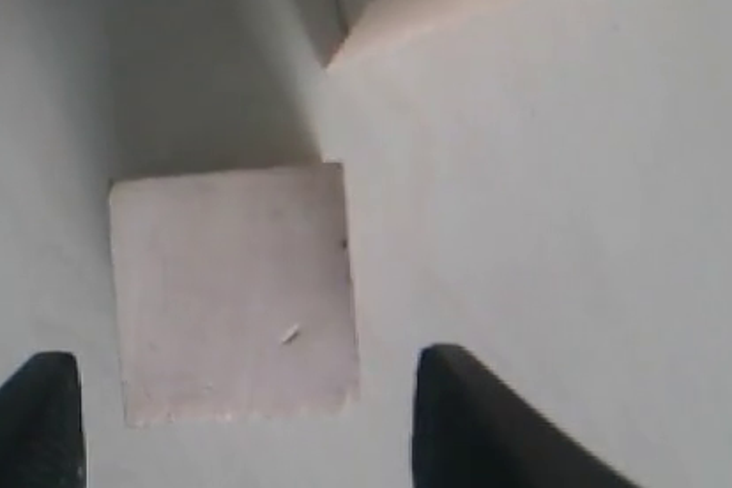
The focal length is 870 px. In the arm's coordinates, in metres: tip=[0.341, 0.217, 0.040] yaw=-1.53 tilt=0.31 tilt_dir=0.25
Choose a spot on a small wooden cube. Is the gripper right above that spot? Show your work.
Small wooden cube: pixel (236, 294)
Spot straight below the gripper: (253, 372)
Error right in the picture: about -0.003 m
Error up in the picture: about 0.012 m
Picture right, in the arm's axes = (cos(yaw), sin(yaw)) = (cos(-1.53), sin(-1.53)) = (0.041, -0.999)
Picture up, in the arm's axes = (-sin(yaw), cos(yaw)) = (0.999, 0.041)
Move = error right * picture right + error up * picture up = -0.003 * (0.041, -0.999) + 0.012 * (0.999, 0.041) = (0.012, 0.003) m
New position = tip + move = (0.341, 0.217) + (0.012, 0.003) = (0.353, 0.220) m
Distance to move = sqrt(0.012^2 + 0.003^2) = 0.012 m
Lined up (within 0.02 m)? 0.012 < 0.02, so yes
